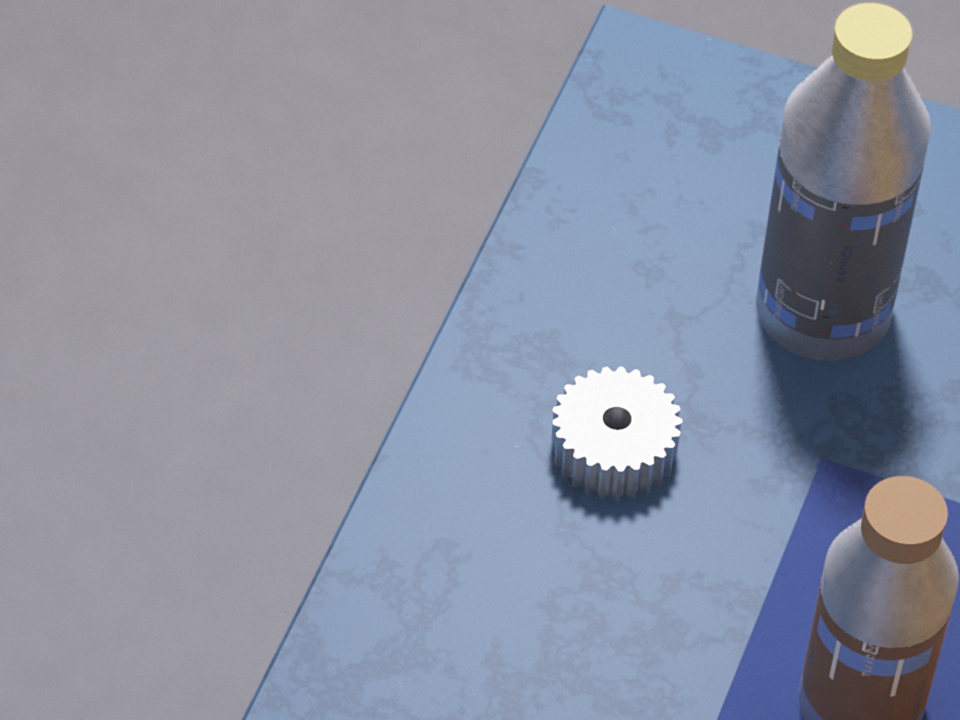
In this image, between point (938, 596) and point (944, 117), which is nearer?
point (938, 596)

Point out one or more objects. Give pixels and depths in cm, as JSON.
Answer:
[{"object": "gear", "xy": [615, 433], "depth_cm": 126.8}]

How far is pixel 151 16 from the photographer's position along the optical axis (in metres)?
2.659

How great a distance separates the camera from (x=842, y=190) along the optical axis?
1232mm

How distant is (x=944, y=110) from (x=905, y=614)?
0.361m

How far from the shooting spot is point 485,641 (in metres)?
1.230

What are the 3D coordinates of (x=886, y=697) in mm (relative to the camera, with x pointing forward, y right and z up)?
(1165, 155, -129)

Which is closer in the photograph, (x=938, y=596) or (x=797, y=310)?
(x=938, y=596)

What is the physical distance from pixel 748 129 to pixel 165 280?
114.4cm

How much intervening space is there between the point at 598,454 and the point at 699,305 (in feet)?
0.361

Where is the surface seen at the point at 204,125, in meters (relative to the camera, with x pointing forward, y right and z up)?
(2.583, -0.234, 0.199)

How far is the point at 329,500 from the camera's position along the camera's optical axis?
92.55 inches

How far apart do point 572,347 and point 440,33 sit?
53.67 inches

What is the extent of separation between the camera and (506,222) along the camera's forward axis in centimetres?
136.4

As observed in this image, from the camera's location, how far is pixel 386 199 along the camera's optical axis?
2538 millimetres

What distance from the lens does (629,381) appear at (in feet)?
4.215

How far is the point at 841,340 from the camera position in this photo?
1.310 metres
